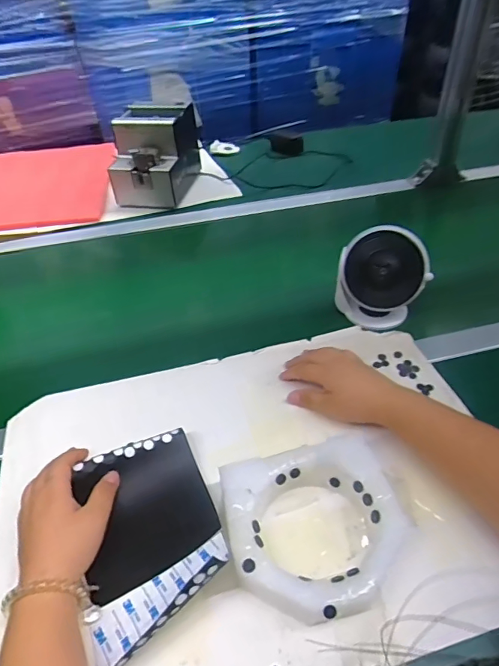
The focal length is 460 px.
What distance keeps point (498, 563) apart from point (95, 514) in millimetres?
342

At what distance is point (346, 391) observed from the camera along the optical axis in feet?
1.57

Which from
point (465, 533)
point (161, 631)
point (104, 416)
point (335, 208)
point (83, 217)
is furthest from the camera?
point (335, 208)

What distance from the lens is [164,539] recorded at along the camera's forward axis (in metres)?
0.41

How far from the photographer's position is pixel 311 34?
3.923 ft

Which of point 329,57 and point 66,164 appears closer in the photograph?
point 66,164

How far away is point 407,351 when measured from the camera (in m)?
0.57

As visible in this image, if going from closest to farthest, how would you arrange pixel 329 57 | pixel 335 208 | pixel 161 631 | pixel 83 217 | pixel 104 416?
1. pixel 161 631
2. pixel 104 416
3. pixel 83 217
4. pixel 329 57
5. pixel 335 208

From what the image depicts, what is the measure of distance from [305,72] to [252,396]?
1.07m

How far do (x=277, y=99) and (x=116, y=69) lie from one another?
0.43m

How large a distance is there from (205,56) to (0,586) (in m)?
1.16

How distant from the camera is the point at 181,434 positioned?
1.544ft

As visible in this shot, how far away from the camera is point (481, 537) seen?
15.32 inches

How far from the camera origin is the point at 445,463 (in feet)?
1.37

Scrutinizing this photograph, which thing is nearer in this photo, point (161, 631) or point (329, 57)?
point (161, 631)

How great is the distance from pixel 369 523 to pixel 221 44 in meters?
1.14

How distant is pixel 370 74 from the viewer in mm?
1320

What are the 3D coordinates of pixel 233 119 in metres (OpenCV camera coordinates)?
(-0.043, -0.579, 1.248)

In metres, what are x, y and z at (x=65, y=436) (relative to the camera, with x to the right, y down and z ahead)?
(-0.198, 0.112, 0.492)

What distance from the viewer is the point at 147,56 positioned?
3.617 ft

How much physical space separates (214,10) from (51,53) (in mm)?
389

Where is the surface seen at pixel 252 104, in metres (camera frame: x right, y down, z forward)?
(0.007, -0.618, 1.241)

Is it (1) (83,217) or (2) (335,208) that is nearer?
(1) (83,217)
